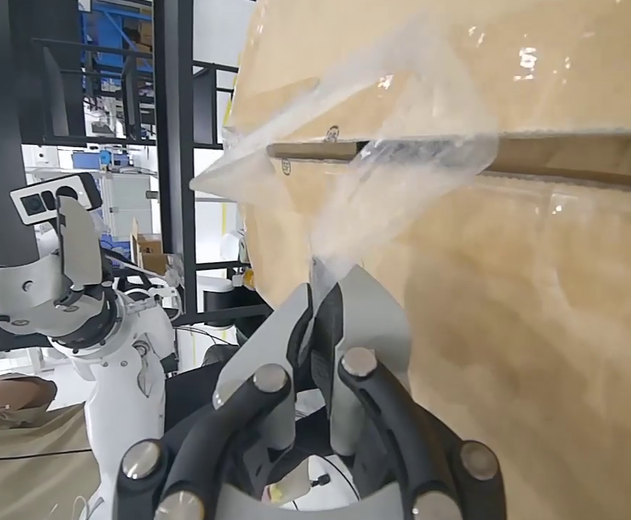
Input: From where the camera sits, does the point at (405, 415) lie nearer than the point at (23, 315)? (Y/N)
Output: Y
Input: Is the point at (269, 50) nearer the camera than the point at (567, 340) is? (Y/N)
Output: N
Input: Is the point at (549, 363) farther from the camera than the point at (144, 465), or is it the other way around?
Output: point at (549, 363)
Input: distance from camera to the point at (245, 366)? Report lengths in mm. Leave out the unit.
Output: 92
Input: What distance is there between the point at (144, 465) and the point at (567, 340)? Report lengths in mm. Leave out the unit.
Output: 109
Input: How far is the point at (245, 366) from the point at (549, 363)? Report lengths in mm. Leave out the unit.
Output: 87
